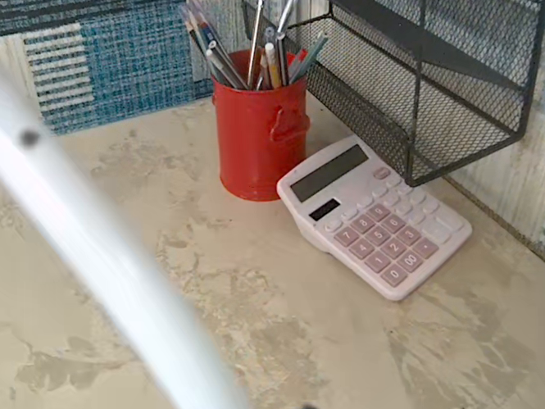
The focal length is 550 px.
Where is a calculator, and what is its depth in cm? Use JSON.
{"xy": [364, 217], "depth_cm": 49.8}
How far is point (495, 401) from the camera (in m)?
0.374
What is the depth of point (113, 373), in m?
0.401
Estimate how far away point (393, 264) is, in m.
0.459
